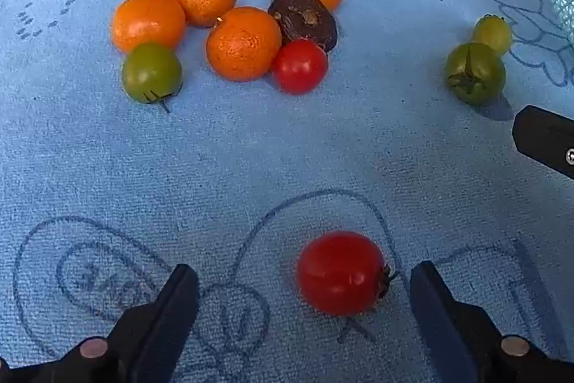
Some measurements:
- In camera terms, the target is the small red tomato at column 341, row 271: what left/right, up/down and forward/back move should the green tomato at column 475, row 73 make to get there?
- 7.6 cm left; 8.0 cm down; 6.5 cm back
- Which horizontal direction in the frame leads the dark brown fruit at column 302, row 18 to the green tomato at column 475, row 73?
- Right
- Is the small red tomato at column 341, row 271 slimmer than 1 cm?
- No
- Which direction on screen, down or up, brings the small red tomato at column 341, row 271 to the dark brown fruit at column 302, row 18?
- Up
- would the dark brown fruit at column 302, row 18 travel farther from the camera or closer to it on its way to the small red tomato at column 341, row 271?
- Closer
